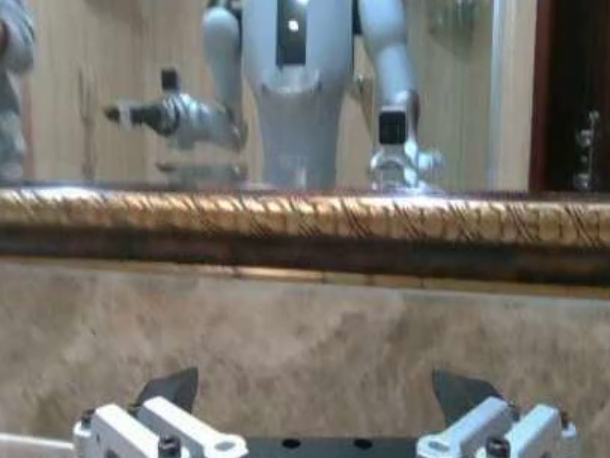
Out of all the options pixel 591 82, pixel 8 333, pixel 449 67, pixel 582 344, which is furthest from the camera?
pixel 449 67

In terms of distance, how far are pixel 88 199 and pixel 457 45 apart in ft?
5.632

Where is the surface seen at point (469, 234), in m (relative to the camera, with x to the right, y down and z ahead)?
(0.116, 0.003, 0.350)

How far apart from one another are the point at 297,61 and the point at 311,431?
0.679m

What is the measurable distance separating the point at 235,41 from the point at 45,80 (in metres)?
0.980

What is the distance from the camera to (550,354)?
0.355m

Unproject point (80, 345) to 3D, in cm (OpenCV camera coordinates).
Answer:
(-20.0, 7.8, 43.0)

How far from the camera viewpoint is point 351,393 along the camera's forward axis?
38.5cm

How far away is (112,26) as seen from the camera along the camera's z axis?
2001 mm

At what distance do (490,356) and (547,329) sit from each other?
0.042 metres

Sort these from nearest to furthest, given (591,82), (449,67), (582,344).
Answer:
(582,344)
(591,82)
(449,67)

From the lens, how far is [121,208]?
40.0 cm

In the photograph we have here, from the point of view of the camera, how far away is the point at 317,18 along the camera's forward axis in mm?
963

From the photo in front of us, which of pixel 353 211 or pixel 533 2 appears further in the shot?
pixel 533 2

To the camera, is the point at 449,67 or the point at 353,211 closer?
the point at 353,211

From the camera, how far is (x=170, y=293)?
40.9 centimetres

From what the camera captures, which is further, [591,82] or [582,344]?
[591,82]

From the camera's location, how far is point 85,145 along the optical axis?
187.8 cm

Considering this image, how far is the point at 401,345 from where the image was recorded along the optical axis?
37.5 centimetres

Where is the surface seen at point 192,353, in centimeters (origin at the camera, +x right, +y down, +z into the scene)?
(-9.5, 7.8, 41.0)

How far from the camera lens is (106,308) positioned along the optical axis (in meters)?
0.422

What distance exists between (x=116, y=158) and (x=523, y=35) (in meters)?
1.605

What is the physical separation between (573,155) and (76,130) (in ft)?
5.393
